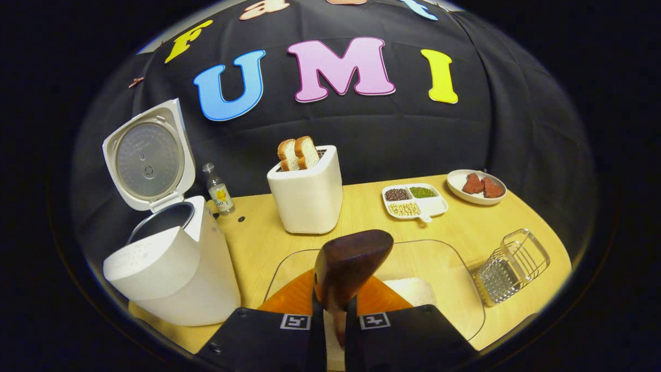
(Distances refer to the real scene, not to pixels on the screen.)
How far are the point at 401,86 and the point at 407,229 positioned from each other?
1.834ft

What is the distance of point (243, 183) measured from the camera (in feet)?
2.147

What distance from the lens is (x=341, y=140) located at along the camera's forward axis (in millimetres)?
600

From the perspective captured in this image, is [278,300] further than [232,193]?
No

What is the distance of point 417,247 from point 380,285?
22.9cm

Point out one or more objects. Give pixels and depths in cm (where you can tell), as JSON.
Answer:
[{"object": "wooden spoon", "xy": [348, 263], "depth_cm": 6.5}, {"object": "rice", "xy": [414, 289]}]

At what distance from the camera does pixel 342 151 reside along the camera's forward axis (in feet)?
2.031

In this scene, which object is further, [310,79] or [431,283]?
[310,79]

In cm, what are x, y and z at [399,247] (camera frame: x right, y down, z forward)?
(12.9, 13.0, 29.2)

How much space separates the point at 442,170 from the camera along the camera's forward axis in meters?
0.664

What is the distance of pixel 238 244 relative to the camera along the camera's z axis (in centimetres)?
36.0

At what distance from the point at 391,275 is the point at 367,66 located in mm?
689

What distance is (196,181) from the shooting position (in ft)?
2.035

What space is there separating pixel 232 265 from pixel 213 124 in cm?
57.5

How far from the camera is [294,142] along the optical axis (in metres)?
0.347

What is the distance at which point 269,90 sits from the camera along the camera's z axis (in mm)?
502

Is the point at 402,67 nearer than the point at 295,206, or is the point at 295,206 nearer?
the point at 295,206

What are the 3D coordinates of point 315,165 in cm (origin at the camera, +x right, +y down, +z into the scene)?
(-3.0, -4.7, 34.8)
